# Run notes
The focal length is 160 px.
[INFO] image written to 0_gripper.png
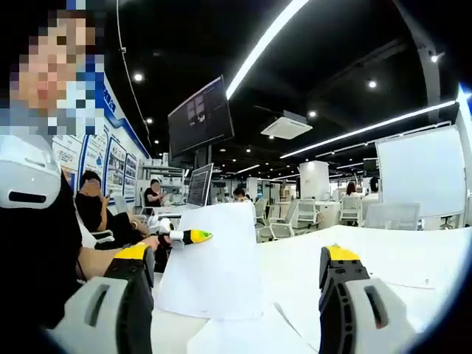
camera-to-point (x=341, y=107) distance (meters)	2.59
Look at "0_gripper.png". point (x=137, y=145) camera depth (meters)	3.69
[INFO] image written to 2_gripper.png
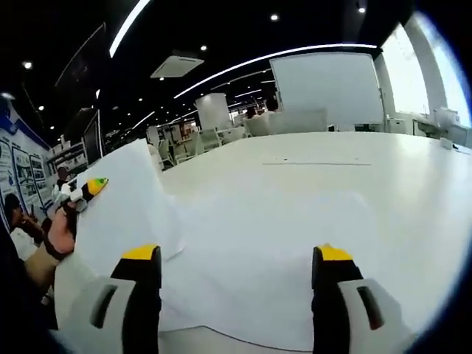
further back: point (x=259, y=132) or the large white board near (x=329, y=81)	point (x=259, y=132)
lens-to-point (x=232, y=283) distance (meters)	0.12
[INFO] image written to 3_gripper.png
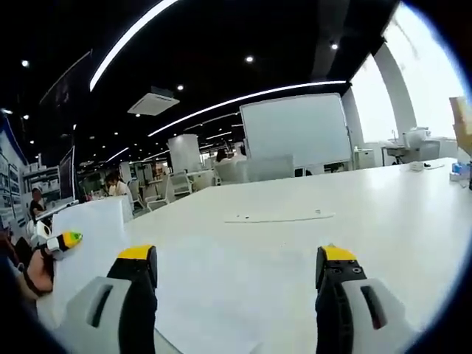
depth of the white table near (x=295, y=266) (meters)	0.20
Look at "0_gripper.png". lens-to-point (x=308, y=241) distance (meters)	0.65
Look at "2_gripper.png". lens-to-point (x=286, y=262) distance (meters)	0.13
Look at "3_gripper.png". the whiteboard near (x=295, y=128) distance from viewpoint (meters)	1.14
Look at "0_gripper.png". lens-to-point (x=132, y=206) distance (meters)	3.43
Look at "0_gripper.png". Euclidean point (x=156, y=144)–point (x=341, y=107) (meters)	5.59
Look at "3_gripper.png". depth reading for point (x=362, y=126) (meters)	2.91
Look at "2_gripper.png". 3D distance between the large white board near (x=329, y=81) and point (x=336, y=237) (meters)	1.23
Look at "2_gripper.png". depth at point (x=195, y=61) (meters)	2.56
